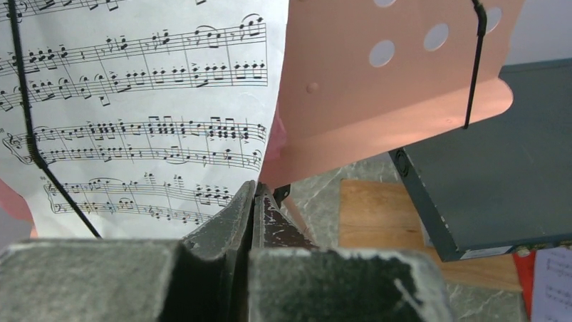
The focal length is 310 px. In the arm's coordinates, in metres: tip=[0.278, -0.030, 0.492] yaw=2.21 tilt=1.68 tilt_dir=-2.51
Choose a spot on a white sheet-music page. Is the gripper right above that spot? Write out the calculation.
White sheet-music page: at (132, 87)
Where the gripper would land: (267, 314)
Gap right in the picture ≈ -0.074 m
Gap up in the picture ≈ 0.059 m
Picture right, in the arm's axes = (cos(yaw), sin(yaw)) = (cos(2.21), sin(2.21)) = (-0.597, 0.803)
Picture up, in the arm's axes = (-sin(yaw), cos(yaw)) = (-0.803, -0.597)
Move = gap right · picture right + gap up · picture up = -0.074 · (-0.597, 0.803) + 0.059 · (-0.803, -0.597) = (-0.003, -0.095) m
Goal = tip + move = (0.278, -0.030) + (-0.003, -0.095) = (0.275, -0.125) m
Distance to move = √((-0.003)² + (-0.095)²) = 0.095 m
Lined up (within 0.02 m)? 0.095 ≥ 0.02, so no
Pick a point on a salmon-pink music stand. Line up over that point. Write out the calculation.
Salmon-pink music stand: at (367, 101)
Where the gripper would land: (267, 314)
Gap right in the picture ≈ 0.080 m
Gap up in the picture ≈ 0.103 m
Picture right, in the arm's axes = (cos(yaw), sin(yaw)) = (cos(2.21), sin(2.21)) = (-0.597, 0.803)
Picture up, in the arm's axes = (-sin(yaw), cos(yaw)) = (-0.803, -0.597)
Move = gap right · picture right + gap up · picture up = 0.080 · (-0.597, 0.803) + 0.103 · (-0.803, -0.597) = (-0.130, 0.003) m
Goal = tip + move = (0.278, -0.030) + (-0.130, 0.003) = (0.148, -0.027) m
Distance to move = √((-0.130)² + 0.003²) = 0.130 m
Lined up before moving (within 0.02 m)? 0.130 ≥ 0.02, so no
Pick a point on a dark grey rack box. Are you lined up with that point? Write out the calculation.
Dark grey rack box: at (509, 179)
Where the gripper would land: (267, 314)
Gap right in the picture ≈ 0.279 m
Gap up in the picture ≈ 0.138 m
Picture right, in the arm's axes = (cos(yaw), sin(yaw)) = (cos(2.21), sin(2.21)) = (-0.597, 0.803)
Picture up, in the arm's axes = (-sin(yaw), cos(yaw)) = (-0.803, -0.597)
Move = gap right · picture right + gap up · picture up = 0.279 · (-0.597, 0.803) + 0.138 · (-0.803, -0.597) = (-0.277, 0.142) m
Goal = tip + move = (0.278, -0.030) + (-0.277, 0.142) = (0.001, 0.112) m
Distance to move = √((-0.277)² + 0.142²) = 0.311 m
Lined up (within 0.02 m)? 0.311 ≥ 0.02, so no
